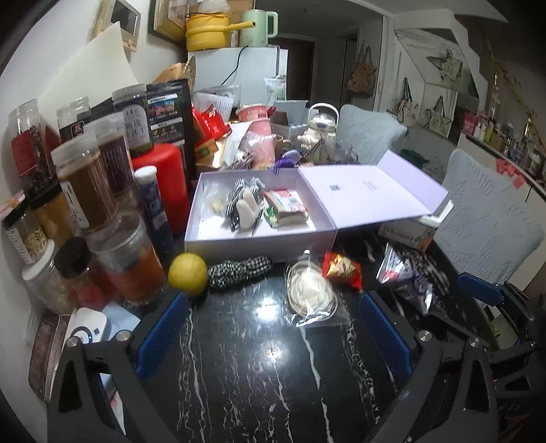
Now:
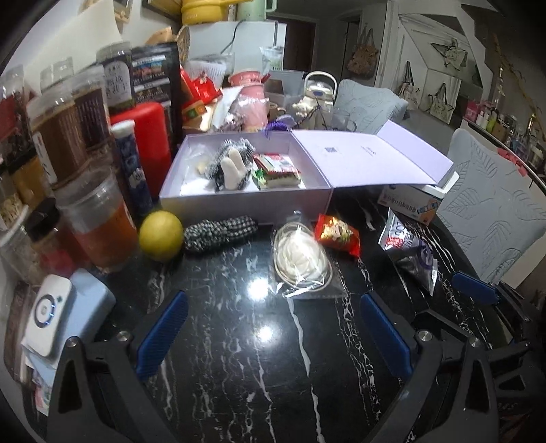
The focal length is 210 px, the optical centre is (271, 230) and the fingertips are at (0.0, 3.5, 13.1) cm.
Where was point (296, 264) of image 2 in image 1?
[307, 298]
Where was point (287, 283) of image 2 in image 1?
[300, 314]
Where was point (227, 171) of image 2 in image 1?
[242, 213]
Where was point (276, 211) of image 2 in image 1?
[288, 249]
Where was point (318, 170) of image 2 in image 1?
[323, 210]
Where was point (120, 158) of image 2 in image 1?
[144, 202]
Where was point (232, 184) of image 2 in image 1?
[247, 224]
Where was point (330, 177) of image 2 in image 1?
[334, 217]
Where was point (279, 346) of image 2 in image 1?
[294, 365]
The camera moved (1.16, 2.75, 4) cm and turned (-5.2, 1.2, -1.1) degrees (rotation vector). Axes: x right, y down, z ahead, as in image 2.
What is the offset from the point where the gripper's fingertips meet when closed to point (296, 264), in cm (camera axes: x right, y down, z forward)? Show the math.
Same point in image 1: (307, 298)
Lens distortion: too large to triangulate
Estimated depth ≈ 22.5 cm
Right of the camera = (x − centre x) × depth ÷ focal length = (296 − 271) × 22.5 ÷ 210 = 2.7 cm
Down from the camera = (y − centre y) × depth ÷ focal length = (264 − 230) × 22.5 ÷ 210 = 3.6 cm
From the fingertips = (right, down, depth) − fingertips = (2.7, 3.6, 22.5) − (0.0, 3.5, 13.1) = (2.7, 0.1, 9.4) cm
Between the fingers? no
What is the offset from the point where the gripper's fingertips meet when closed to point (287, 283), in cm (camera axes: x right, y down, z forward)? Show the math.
Same point in image 1: (300, 314)
Lens distortion: too large to triangulate
Estimated depth ≈ 21.3 cm
Right of the camera = (x − centre x) × depth ÷ focal length = (287 − 271) × 21.3 ÷ 210 = 1.6 cm
Down from the camera = (y − centre y) × depth ÷ focal length = (283 − 230) × 21.3 ÷ 210 = 5.4 cm
From the fingertips = (right, down, depth) − fingertips = (1.6, 5.4, 21.3) − (0.0, 3.5, 13.1) = (1.6, 1.9, 8.2) cm
Between the fingers? no
